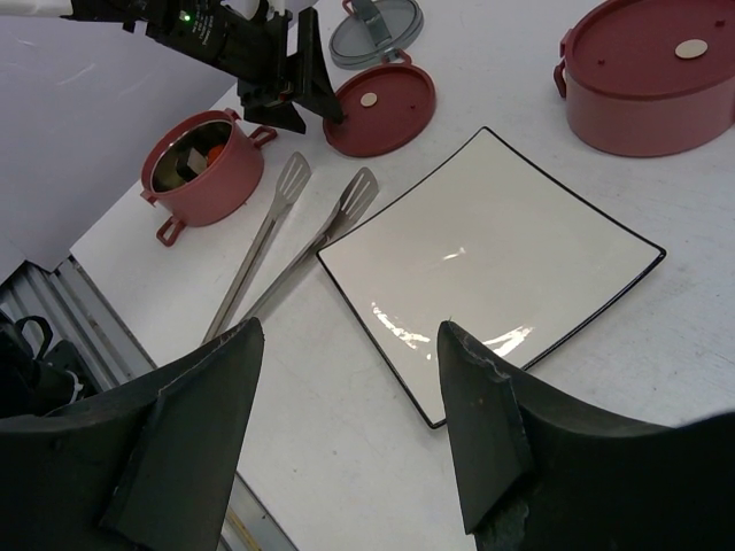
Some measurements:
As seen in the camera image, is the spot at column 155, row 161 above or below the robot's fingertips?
above
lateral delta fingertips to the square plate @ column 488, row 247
right 4.3 inches
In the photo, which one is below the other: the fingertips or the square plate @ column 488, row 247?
the fingertips
